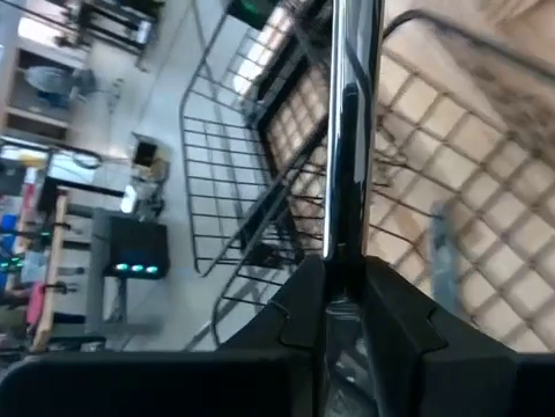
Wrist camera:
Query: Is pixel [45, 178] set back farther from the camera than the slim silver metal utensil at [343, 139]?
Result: Yes.
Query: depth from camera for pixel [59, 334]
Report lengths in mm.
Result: That's 2687mm.
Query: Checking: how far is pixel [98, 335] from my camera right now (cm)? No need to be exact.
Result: Depth: 280cm.
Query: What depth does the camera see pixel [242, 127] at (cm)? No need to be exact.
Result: It's roughly 60cm from the lens.
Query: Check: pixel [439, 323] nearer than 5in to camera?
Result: Yes.
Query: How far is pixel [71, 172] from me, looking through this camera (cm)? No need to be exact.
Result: Maybe 413cm.
